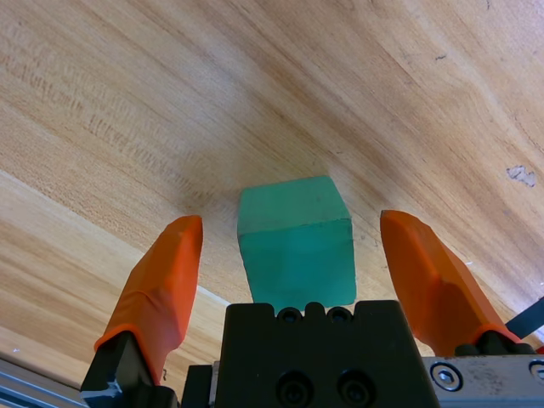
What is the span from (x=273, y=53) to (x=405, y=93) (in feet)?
0.18

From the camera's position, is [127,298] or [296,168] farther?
[296,168]

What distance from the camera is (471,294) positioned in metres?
0.09

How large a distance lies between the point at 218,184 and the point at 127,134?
4.3cm

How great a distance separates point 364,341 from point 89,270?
0.15 meters

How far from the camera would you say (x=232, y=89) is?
5.26 inches

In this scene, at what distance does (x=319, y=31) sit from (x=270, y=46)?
0.02m

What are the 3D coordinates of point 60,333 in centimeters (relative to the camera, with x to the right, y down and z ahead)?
(-12.0, 7.3, 18.9)

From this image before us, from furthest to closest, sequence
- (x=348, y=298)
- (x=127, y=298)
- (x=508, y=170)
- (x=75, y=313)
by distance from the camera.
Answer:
(x=75, y=313) > (x=508, y=170) > (x=348, y=298) > (x=127, y=298)

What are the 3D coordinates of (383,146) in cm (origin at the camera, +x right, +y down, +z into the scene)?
(4.9, -2.6, 14.6)

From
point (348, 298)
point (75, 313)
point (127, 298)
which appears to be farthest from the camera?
point (75, 313)

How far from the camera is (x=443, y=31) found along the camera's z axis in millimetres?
127

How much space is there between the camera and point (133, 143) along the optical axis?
0.465 ft

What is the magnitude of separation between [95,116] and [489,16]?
15.9 cm

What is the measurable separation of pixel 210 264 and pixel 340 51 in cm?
11.5

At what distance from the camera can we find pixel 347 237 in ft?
0.39

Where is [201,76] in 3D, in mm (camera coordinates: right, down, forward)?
(-28, -51, 131)

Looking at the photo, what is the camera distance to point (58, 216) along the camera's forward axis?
0.511 feet

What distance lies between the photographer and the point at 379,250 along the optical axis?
171mm

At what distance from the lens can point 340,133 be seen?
0.469 ft

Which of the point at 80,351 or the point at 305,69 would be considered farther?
the point at 80,351

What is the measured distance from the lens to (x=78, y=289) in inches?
6.91

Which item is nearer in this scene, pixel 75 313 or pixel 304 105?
pixel 304 105
